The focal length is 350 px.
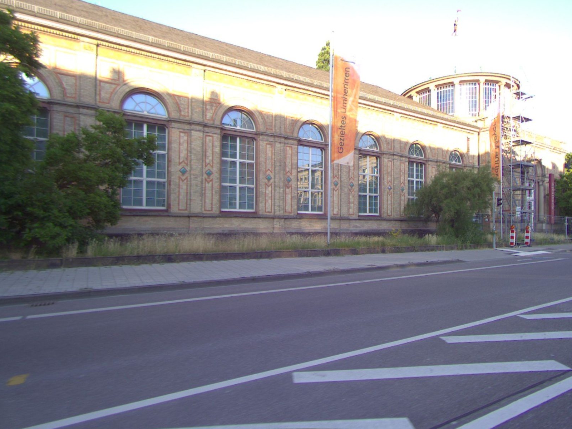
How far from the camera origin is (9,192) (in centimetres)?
1071

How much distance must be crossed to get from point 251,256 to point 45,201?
22.5ft

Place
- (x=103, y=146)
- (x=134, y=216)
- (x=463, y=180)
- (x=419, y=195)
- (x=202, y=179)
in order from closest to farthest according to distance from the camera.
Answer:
(x=103, y=146)
(x=134, y=216)
(x=202, y=179)
(x=463, y=180)
(x=419, y=195)

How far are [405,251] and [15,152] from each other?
50.0 feet

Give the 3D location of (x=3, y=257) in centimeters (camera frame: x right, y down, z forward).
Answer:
(-807, 119, 1069)

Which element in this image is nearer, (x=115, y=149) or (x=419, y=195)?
(x=115, y=149)

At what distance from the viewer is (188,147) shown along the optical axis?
19.0m

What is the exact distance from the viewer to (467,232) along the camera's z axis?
71.2 ft

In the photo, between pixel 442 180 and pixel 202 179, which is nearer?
pixel 202 179

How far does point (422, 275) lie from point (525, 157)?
31.0m

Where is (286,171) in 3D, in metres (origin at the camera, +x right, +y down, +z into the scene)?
(0.05, -2.53, 21.70)

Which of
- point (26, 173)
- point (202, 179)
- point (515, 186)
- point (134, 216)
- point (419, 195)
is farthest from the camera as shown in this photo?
point (515, 186)

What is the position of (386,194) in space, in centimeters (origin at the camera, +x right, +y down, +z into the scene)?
(754, -141, 2574)

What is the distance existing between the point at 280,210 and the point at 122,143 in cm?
992

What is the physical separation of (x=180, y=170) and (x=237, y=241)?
21.3ft

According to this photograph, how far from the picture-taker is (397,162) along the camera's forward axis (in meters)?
26.2

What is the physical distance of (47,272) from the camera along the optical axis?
1007cm

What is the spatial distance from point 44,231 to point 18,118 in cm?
343

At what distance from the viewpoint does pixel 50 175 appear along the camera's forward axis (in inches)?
532

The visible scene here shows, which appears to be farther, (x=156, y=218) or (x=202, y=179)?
(x=202, y=179)

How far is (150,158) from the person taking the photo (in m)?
14.9

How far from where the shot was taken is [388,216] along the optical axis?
1011 inches

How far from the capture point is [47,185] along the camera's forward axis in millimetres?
11752
